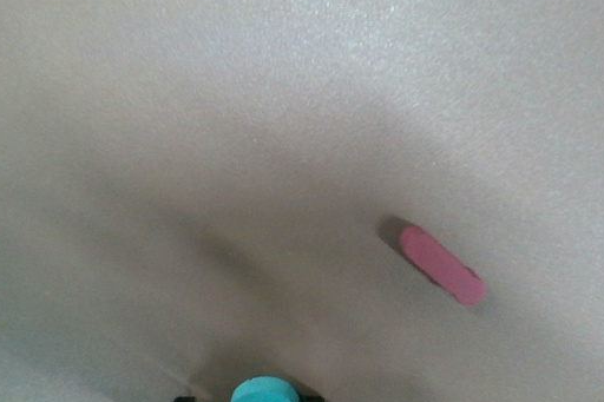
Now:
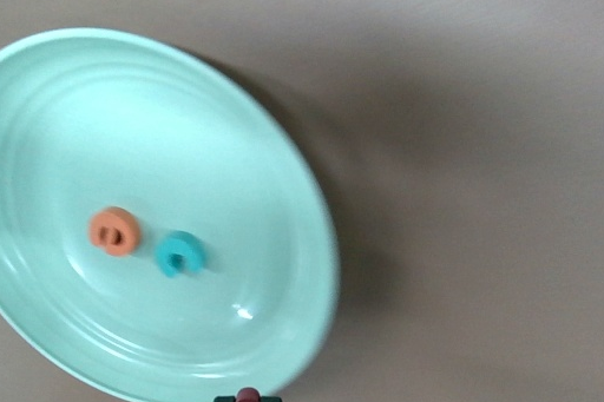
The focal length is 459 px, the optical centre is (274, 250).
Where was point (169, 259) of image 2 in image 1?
out of view
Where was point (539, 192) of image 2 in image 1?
out of view
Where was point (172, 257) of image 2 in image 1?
out of view
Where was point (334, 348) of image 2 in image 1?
out of view
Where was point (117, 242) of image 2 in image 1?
out of view
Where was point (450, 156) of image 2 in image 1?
out of view
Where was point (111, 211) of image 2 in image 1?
out of view
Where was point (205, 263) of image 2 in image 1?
out of view
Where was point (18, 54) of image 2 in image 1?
out of view
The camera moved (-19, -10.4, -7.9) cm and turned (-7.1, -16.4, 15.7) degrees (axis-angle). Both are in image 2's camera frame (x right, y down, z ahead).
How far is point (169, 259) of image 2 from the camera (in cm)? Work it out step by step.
Match in image 1: out of view, so can't triangulate
Depth by eye ≈ 22.3 cm
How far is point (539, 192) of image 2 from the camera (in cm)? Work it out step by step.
Match in image 1: out of view, so can't triangulate
Depth by eye ≈ 18.3 cm
